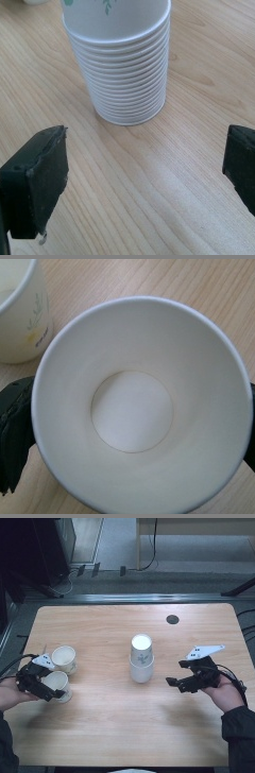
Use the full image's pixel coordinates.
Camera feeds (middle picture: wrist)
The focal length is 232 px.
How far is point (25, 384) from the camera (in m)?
0.09
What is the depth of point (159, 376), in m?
0.12
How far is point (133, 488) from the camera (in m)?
0.08
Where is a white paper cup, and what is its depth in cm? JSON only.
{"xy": [135, 413], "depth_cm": 13.1}
